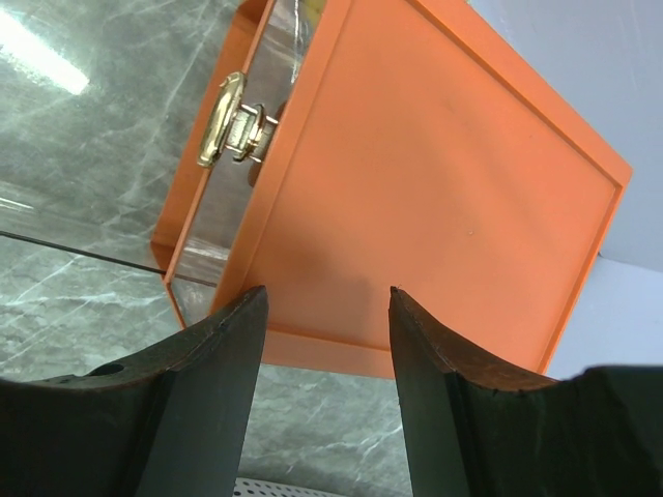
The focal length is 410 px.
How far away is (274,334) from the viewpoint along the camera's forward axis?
0.507 ft

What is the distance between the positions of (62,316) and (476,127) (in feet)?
0.851

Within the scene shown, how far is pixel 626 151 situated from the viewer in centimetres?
39.9

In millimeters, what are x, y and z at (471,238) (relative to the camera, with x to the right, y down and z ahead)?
(66, -4, 202)

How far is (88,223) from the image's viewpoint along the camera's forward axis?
9.55 inches

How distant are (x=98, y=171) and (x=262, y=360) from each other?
0.544ft

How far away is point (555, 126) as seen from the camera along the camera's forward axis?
20.7 centimetres

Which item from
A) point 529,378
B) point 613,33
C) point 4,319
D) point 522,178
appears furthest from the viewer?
point 613,33

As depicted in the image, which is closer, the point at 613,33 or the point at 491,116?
the point at 491,116

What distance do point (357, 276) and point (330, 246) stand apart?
0.065 feet

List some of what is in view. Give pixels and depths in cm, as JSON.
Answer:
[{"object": "orange box", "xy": [435, 176], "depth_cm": 18.0}]

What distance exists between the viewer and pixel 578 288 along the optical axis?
0.855ft

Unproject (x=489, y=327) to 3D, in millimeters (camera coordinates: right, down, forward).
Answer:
(83, 45, 226)

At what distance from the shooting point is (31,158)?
22.1cm

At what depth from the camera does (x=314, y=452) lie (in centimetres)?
38.4

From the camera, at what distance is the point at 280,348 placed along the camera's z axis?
0.516ft

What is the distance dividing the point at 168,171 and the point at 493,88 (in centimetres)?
19.5

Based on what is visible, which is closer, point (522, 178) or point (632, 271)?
point (522, 178)
